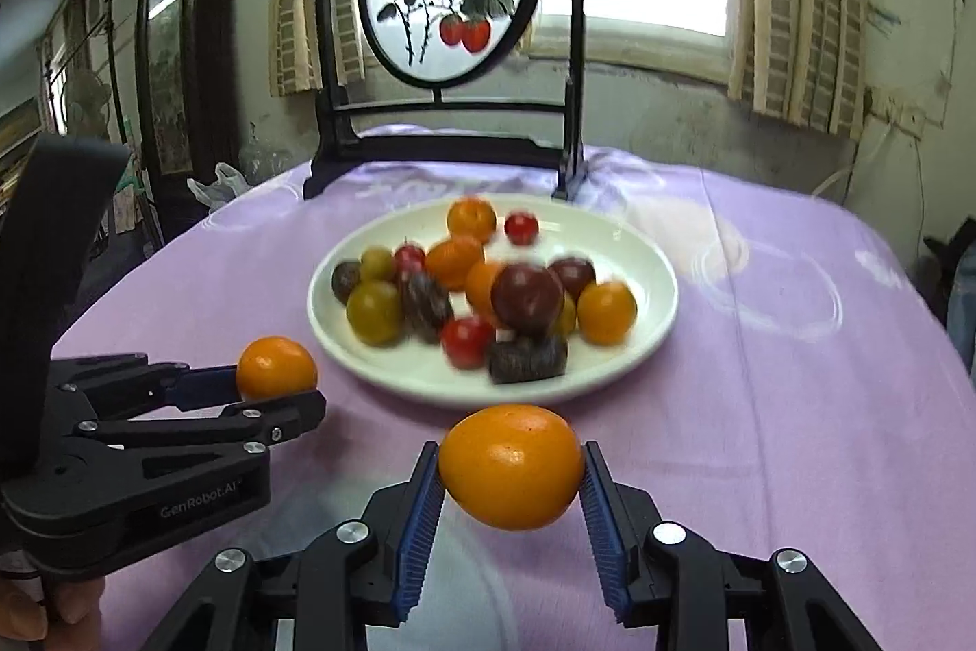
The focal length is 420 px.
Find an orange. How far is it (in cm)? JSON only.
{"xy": [512, 467], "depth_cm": 10.4}
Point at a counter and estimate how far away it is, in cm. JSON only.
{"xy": [819, 429], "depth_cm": 20.8}
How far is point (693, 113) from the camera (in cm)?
86.7
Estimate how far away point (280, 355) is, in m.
0.164
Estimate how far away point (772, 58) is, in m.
0.557
